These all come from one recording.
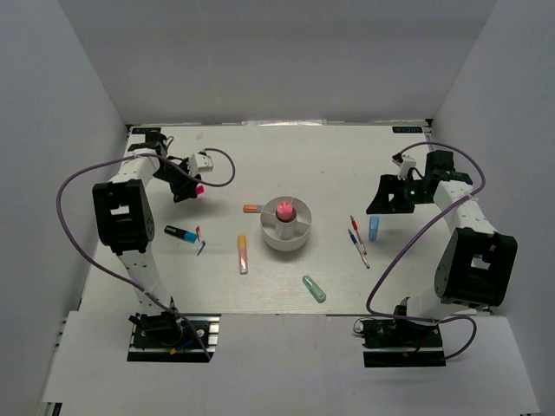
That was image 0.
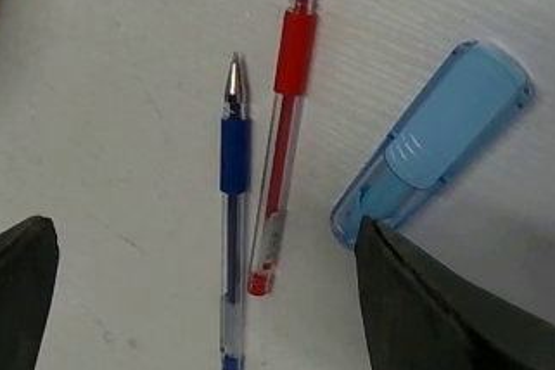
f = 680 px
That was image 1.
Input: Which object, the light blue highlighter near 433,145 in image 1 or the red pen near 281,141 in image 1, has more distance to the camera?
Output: the red pen
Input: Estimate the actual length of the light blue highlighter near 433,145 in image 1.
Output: 0.086 m
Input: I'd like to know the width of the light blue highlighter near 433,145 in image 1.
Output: 0.025 m
